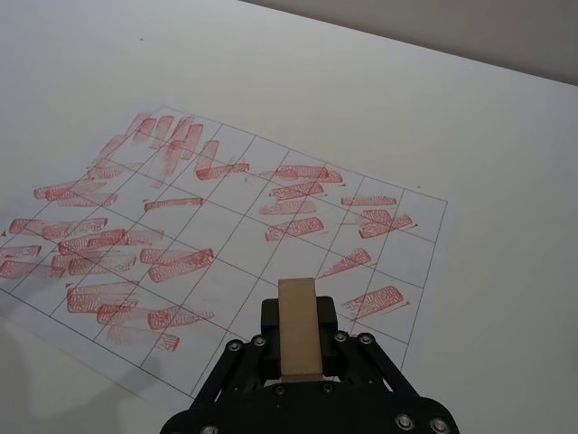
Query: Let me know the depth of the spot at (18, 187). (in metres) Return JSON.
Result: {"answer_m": 0.293}
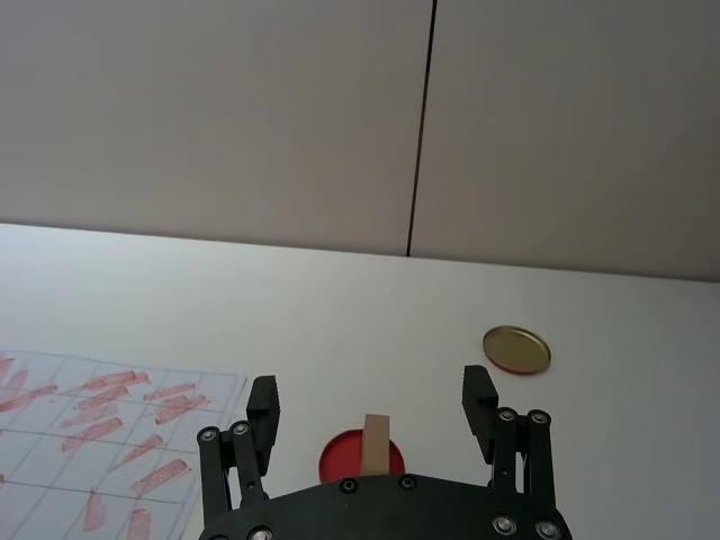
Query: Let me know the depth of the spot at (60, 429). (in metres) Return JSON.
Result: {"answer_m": 0.358}
